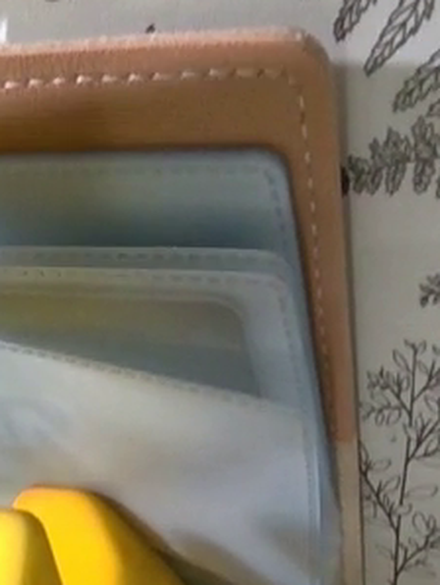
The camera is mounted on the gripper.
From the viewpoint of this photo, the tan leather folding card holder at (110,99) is 8.8 cm away.
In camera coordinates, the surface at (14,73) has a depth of 9.0 cm.
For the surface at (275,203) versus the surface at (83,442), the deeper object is the surface at (83,442).
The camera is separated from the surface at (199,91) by 8.5 cm.
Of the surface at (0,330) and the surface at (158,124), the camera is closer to the surface at (158,124).
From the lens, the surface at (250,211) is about 9.2 cm away.
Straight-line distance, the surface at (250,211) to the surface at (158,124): 1.4 cm.
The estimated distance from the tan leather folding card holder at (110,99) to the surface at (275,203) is 2.2 cm.
